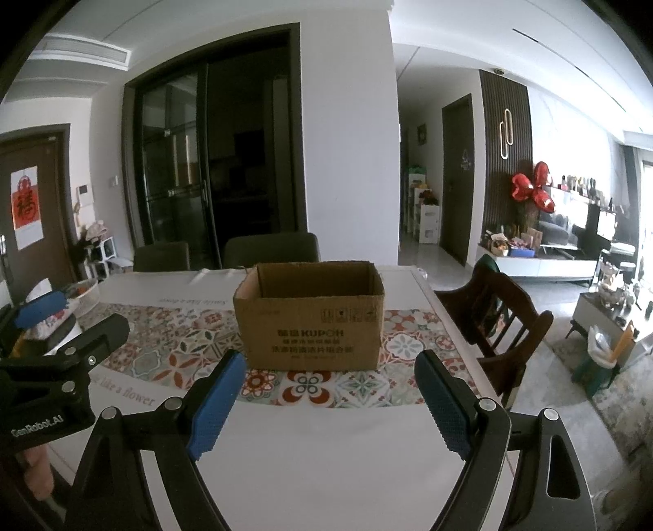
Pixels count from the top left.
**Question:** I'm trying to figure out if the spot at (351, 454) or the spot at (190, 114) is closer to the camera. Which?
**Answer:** spot at (351, 454)

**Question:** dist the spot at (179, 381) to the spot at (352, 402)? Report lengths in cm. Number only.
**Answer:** 32.0

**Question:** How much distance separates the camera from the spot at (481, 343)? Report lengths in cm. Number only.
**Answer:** 62.4

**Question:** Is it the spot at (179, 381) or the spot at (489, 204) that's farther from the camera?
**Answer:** spot at (489, 204)

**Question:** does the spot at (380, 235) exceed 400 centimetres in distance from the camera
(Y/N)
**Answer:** N.

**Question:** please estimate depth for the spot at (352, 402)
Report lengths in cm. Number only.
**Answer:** 36.0

